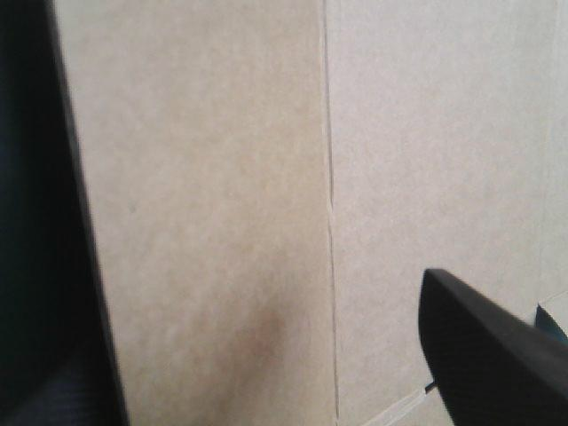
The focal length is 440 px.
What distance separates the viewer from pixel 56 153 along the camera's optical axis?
101 millimetres

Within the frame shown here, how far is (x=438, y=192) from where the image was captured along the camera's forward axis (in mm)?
204

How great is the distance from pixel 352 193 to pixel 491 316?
83 millimetres

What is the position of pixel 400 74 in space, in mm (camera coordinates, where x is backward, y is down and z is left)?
(-171, -45, -46)

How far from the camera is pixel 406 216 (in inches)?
7.56

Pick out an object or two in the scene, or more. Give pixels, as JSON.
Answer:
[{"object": "box", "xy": [223, 177]}]

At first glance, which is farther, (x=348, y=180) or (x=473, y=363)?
(x=348, y=180)

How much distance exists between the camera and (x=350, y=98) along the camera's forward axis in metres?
0.157

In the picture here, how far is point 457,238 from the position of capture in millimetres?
222

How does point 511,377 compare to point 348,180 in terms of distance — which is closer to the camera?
point 511,377

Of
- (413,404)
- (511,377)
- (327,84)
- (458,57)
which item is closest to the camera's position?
(511,377)

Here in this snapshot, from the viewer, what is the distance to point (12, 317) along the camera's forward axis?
0.335 feet

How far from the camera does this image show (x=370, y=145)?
16.8cm

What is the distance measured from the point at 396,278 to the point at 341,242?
0.044 meters

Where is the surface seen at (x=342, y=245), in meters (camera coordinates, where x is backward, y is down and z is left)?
(-0.170, 0.021, -0.024)

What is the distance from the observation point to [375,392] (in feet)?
0.672

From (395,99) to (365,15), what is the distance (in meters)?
0.035

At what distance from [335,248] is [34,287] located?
101 mm
